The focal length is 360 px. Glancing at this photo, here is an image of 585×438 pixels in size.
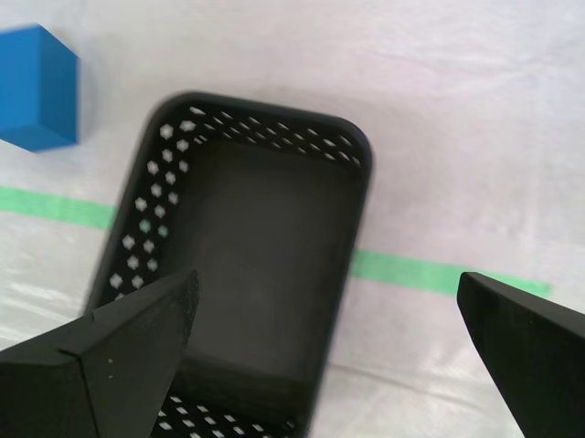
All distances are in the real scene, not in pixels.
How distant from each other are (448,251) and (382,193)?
5.7 centimetres

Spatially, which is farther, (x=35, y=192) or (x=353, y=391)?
(x=35, y=192)

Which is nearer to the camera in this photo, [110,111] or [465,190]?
[465,190]

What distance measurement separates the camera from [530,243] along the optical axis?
0.737 ft

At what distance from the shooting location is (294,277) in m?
0.237

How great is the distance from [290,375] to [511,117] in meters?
0.228

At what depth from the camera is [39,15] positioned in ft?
0.996

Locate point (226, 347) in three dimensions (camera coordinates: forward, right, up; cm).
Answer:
(23.4, -4.8, -8.3)

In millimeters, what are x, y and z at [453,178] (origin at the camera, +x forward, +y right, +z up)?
(237, 104, 29)

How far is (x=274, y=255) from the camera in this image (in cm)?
24.1

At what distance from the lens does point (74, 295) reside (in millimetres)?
256

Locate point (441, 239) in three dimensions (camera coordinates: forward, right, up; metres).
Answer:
(0.232, 0.093, -0.012)

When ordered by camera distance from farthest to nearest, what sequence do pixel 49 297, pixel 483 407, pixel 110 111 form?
pixel 110 111, pixel 49 297, pixel 483 407

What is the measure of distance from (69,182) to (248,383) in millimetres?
204

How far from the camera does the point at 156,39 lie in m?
0.285

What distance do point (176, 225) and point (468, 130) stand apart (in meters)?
0.214

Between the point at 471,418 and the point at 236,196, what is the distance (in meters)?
0.205

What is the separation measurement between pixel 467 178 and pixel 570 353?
187 millimetres

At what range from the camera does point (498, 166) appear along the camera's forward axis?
9.26 inches

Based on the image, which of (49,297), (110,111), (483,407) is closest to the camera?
(483,407)

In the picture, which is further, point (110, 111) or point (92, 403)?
point (110, 111)

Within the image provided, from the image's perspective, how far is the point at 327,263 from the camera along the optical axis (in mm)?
236

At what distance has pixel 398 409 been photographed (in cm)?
21.7
